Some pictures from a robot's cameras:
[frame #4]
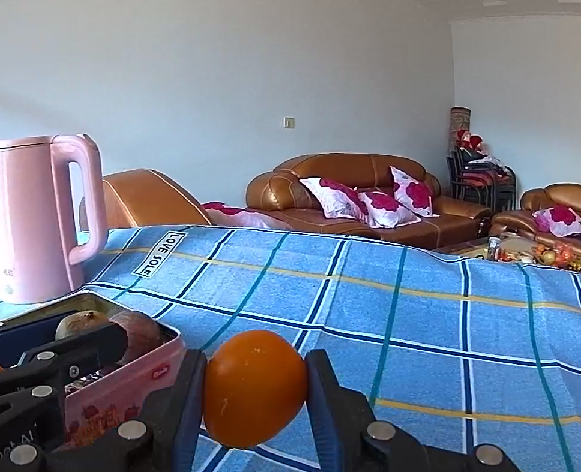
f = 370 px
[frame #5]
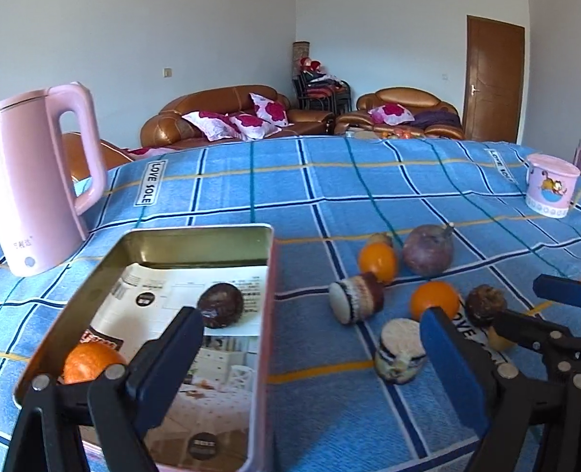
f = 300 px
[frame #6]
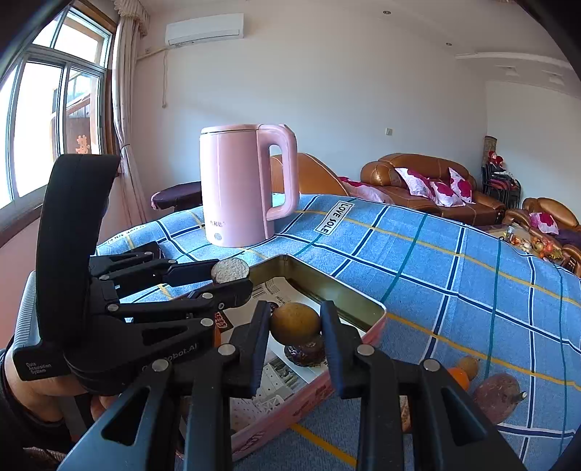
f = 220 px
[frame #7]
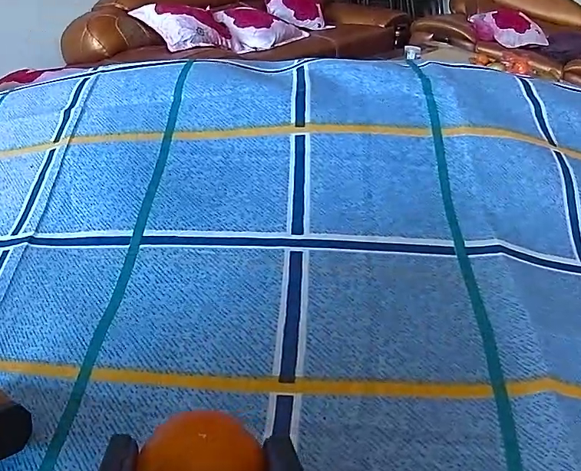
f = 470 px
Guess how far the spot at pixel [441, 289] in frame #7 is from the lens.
0.2 m.
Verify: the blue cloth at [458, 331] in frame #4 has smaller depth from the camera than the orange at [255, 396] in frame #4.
nope
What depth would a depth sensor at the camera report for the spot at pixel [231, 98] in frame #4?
Somewhere near 2.5 m.
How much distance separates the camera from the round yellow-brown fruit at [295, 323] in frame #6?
Maybe 0.1 m.
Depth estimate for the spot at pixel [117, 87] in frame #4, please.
Its depth is about 2.0 m.
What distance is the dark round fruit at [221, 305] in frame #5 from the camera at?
About 0.2 m.
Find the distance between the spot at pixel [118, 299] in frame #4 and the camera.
Its depth is about 0.4 m.
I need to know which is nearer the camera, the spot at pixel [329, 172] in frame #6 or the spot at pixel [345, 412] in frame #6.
I'd say the spot at pixel [345, 412] in frame #6.
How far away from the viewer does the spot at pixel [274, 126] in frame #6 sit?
Around 0.3 m.
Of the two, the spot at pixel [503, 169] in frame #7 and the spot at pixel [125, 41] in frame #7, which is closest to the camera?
The spot at pixel [503, 169] in frame #7 sits closer.
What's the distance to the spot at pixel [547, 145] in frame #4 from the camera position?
Close to 3.2 m.
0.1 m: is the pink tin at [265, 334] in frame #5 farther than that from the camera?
yep
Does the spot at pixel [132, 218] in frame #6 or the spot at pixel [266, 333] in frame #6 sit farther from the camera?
The spot at pixel [132, 218] in frame #6 is farther.
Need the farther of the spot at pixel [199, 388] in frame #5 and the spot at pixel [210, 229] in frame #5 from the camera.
The spot at pixel [210, 229] in frame #5 sits farther back.
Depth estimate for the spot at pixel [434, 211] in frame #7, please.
0.2 m or so.
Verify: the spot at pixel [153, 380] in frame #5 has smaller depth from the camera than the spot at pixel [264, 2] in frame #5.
yep
